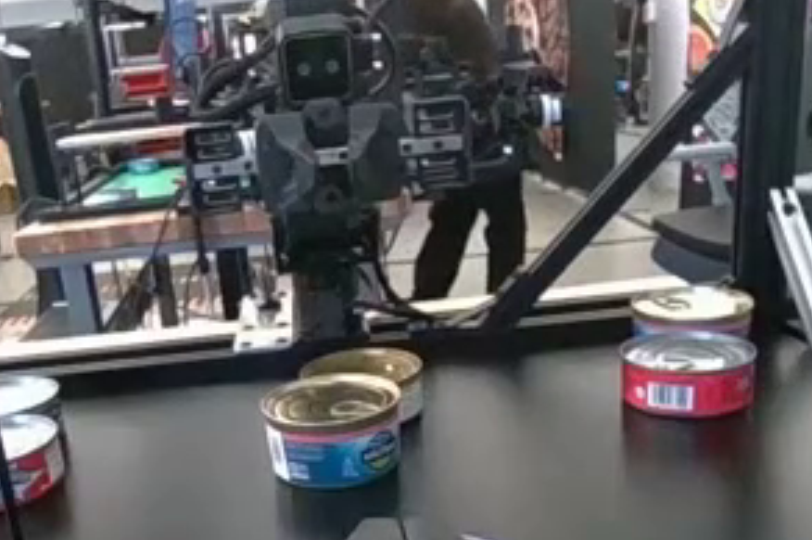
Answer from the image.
Distance (the silver lid at x=674, y=352, the tin at x=335, y=410): 9.3 inches.
estimated width of the tin at x=335, y=410: 3.1 inches.
